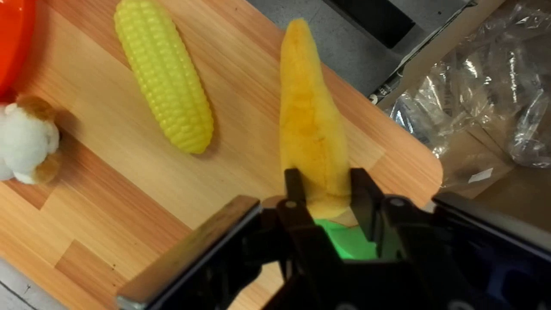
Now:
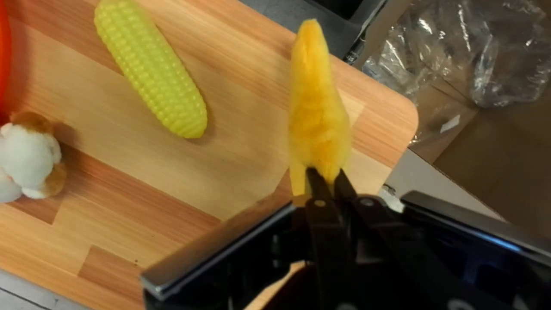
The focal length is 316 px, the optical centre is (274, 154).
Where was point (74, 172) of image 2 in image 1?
[70, 162]
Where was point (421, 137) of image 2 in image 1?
[446, 183]
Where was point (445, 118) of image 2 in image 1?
[477, 168]
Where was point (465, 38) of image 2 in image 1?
[513, 89]
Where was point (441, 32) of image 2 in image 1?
[487, 78]
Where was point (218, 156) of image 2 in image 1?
[218, 175]
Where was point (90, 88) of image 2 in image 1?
[101, 81]
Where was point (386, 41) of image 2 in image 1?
[427, 77]
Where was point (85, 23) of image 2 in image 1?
[109, 15]
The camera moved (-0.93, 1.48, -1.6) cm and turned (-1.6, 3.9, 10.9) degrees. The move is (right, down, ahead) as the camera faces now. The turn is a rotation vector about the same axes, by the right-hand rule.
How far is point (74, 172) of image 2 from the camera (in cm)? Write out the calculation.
Same point in image 1: (70, 162)
Lens distortion: small
With the camera's turn undone = (70, 162) rotated by (1.6, -3.9, -10.9) degrees = (43, 196)
Disparity in x = 43 − 74 = -31 px
Pixels from centre = 43 − 274 = -231 px
Depth = (focal length × move right − pixels from centre × move ahead) ÷ disparity = (316 × (-0.93) − (-231) × (-1.6)) ÷ (-31) = (-293.88 − 369.6) ÷ (-31) = -663.48 ÷ (-31) = 21.4 cm
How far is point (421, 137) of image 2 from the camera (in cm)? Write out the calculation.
Same point in image 1: (446, 183)
Lens distortion: small
With the camera's turn undone = (446, 183) rotated by (1.6, -3.9, -10.9) degrees = (421, 143)
Disparity in y = 143 − 137 = 6 px, too small to triangulate
Estimated depth ≈ 77.8 cm
